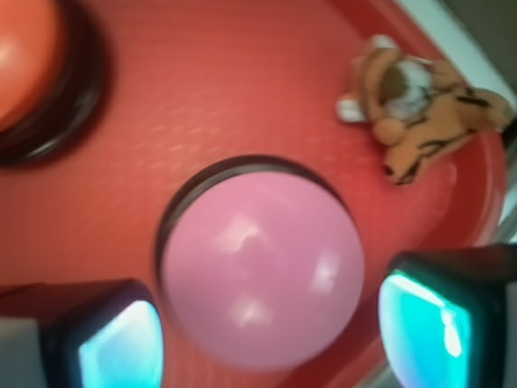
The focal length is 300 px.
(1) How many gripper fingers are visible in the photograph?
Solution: Two gripper fingers.
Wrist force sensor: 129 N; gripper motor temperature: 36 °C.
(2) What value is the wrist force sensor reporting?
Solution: 129 N.
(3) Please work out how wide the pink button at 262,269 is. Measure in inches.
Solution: 2.8
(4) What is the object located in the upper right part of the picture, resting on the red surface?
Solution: It is a small orange-brown animal figure with dark markings and some white areas.
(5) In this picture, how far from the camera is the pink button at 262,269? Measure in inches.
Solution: 4.0
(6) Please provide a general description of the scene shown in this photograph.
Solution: The photograph shows a red surface with a raised, curved rim, on which a pink domed button with a dark base and a small orange-brown animal figure are resting. Part of an orange-red domed object with a dark base is also visible. Two dark gripper fingers with glowing cyan tips extend into view from the lower edges.
